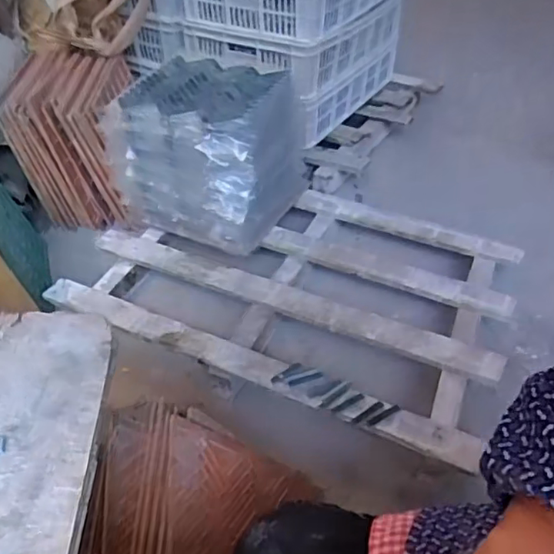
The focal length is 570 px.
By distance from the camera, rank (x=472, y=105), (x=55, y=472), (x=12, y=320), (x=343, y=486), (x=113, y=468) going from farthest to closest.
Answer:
(x=472, y=105) > (x=343, y=486) > (x=113, y=468) > (x=12, y=320) > (x=55, y=472)

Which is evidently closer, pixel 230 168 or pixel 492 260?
pixel 230 168

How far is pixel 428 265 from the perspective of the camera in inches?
50.73

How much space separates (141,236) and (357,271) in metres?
0.52

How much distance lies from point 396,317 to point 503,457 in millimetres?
882

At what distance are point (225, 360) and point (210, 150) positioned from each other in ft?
1.33

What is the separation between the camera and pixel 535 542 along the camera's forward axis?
32.9 centimetres

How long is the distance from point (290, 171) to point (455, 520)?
45.60 inches

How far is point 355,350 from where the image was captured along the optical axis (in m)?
1.13

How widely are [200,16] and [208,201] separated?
0.92 meters

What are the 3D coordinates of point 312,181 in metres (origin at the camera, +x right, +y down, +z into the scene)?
(0.100, -0.273, 1.643)

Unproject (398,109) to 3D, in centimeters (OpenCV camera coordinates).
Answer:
(44.7, -61.3, 209.7)

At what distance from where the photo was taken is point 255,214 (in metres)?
1.26

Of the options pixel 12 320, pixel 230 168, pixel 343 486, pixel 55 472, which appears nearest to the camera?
pixel 55 472

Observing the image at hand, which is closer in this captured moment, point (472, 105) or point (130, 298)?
point (130, 298)

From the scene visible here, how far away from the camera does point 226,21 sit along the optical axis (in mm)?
1794

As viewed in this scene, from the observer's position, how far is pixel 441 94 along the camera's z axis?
88.45 inches

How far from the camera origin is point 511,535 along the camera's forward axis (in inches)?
13.16

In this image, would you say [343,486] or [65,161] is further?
[65,161]

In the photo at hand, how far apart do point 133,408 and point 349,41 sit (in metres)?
1.40

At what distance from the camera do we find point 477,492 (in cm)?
90.2

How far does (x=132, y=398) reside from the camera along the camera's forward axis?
3.870 ft

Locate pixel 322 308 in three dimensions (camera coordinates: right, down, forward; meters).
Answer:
(0.092, 0.064, 1.156)
